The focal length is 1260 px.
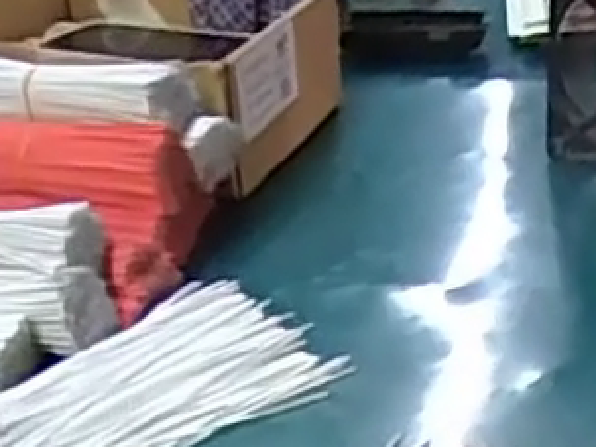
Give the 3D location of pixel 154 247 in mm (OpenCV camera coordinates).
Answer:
(-70, 12, 614)

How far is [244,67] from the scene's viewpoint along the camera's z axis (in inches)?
27.48

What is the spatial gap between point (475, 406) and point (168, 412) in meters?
0.126

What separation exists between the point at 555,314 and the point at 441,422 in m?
0.113

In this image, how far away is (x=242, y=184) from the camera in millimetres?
733

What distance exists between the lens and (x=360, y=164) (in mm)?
758

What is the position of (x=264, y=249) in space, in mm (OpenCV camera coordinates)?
(-17, 13, 644)

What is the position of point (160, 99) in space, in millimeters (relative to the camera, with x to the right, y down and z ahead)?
(-70, -63, 641)

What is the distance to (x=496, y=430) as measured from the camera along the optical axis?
0.494 metres

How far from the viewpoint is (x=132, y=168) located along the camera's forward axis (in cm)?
62.3

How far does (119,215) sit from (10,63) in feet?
0.393

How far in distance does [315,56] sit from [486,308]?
264 millimetres

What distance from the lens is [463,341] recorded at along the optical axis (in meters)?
0.555

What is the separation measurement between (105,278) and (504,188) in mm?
244

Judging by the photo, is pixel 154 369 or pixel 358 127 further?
pixel 358 127

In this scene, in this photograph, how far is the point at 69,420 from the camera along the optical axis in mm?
504

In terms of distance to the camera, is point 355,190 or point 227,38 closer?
point 355,190

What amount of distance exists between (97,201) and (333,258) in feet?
0.404

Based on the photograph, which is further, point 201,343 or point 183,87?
point 183,87

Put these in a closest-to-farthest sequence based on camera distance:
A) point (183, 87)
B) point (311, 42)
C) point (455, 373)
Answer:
point (455, 373)
point (183, 87)
point (311, 42)

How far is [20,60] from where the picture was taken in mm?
685

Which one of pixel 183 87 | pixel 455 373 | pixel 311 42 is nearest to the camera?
pixel 455 373

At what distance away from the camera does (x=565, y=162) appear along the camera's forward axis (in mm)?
724
